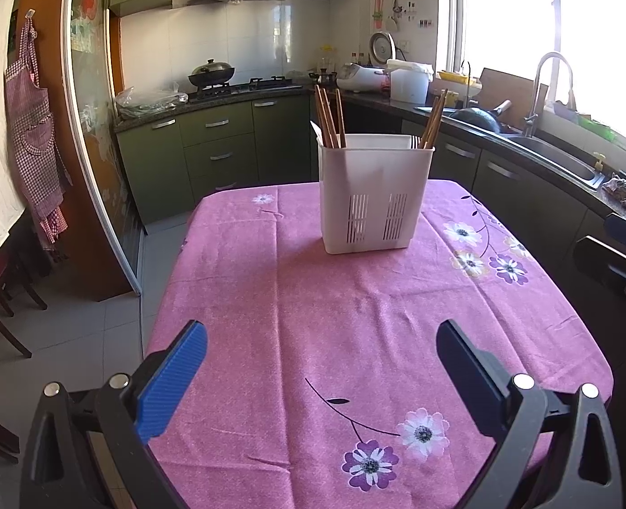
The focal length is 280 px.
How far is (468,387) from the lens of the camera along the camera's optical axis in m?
0.077

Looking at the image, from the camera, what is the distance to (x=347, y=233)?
0.372 meters

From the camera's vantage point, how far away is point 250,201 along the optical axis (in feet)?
1.725

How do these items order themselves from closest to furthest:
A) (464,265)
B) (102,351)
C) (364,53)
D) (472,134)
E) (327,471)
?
1. (327,471)
2. (464,265)
3. (472,134)
4. (102,351)
5. (364,53)

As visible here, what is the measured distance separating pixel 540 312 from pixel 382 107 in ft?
3.542

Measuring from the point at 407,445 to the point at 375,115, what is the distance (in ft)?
4.181

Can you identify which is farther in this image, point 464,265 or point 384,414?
point 464,265

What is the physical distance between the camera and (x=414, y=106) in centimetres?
107.8

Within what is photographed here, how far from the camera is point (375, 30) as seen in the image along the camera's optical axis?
1.490 metres

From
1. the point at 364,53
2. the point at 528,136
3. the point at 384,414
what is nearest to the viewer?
the point at 384,414

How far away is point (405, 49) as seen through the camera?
1.377 meters

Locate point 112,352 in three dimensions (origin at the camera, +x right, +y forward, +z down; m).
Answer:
(-0.934, 0.983, 0.462)

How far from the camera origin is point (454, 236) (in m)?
0.426

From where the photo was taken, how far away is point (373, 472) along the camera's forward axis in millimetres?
175

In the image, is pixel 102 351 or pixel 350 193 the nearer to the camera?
pixel 350 193

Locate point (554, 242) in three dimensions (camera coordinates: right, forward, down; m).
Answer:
(0.699, 0.579, -0.027)

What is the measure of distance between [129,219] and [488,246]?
68.00 inches

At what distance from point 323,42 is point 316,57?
16.4cm

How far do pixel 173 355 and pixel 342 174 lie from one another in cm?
27.5

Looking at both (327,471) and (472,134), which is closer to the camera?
(327,471)

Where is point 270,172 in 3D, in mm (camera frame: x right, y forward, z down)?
(-298, 1872, -572)

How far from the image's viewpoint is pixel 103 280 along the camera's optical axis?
1146 millimetres

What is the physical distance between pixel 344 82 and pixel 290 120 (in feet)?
1.551
